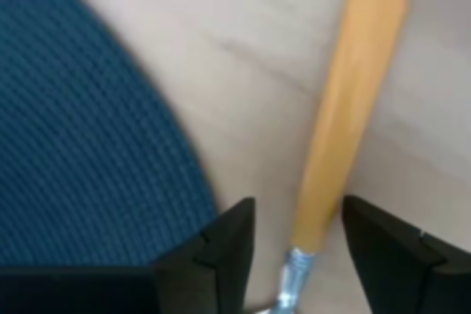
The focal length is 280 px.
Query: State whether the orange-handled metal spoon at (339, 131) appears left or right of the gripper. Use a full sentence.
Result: The orange-handled metal spoon at (339, 131) is positioned to the gripper's right.
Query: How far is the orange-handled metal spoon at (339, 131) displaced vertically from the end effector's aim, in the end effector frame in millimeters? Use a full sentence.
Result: Measured in the wrist cam image, the orange-handled metal spoon at (339, 131)'s vertical distance from the end effector's aim line is 32 millimetres up.
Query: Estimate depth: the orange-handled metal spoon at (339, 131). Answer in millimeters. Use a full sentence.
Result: As far as I can tell, the orange-handled metal spoon at (339, 131) is 92 millimetres from the camera.
